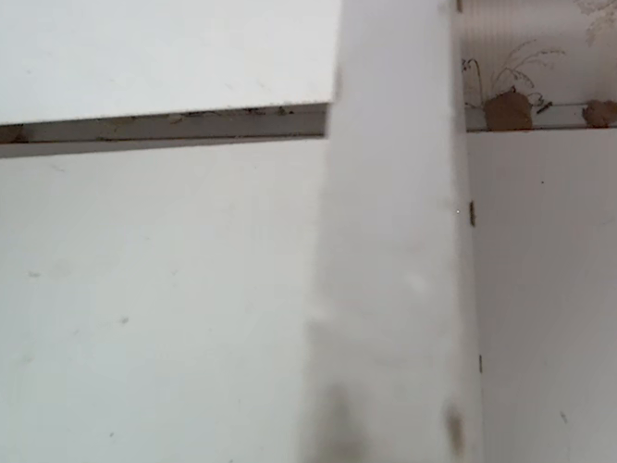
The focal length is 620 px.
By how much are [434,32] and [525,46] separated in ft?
1.461

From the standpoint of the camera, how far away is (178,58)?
15.6 cm

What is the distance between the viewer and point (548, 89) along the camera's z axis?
49.3 centimetres

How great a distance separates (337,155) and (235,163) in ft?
0.407

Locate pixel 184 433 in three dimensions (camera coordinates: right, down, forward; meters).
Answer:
(-0.026, 0.041, 0.153)

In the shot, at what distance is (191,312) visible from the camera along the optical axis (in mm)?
170

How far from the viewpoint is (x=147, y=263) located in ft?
0.605

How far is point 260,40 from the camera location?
14.6 centimetres

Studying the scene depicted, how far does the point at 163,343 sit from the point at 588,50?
41.7cm

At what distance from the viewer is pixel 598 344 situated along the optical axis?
38.6cm

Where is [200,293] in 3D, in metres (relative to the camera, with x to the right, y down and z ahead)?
(-0.026, 0.014, 0.172)

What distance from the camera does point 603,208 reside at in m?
0.426

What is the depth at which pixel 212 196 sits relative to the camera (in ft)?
0.601

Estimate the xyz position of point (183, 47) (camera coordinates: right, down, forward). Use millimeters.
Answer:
(-28, -41, 153)

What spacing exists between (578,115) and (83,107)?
43.5 centimetres

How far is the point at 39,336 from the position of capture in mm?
185
